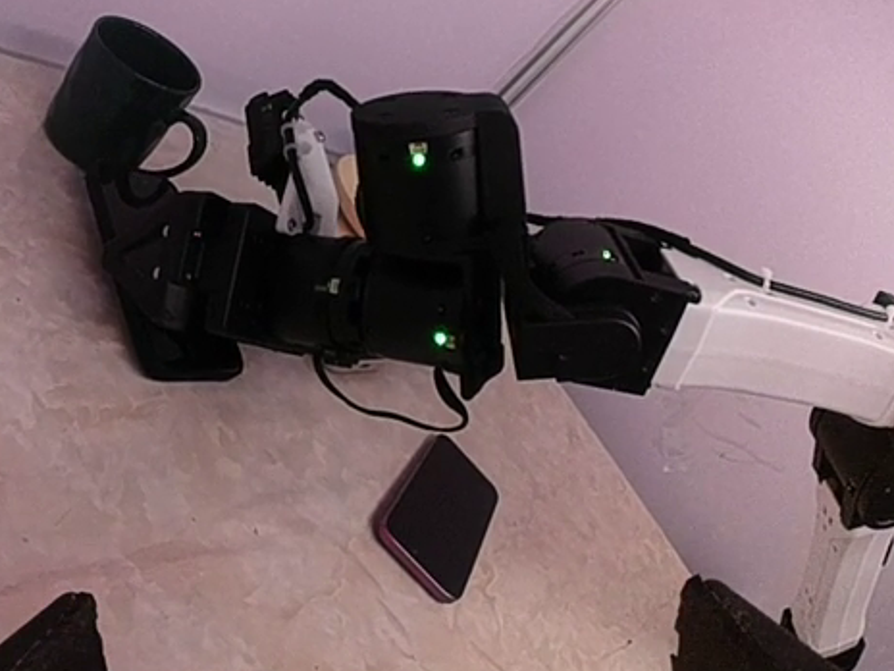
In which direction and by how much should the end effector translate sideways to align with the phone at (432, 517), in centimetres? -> Right: 3.4cm
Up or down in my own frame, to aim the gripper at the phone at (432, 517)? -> Down
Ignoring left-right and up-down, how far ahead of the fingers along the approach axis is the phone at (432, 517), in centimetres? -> 26.2cm
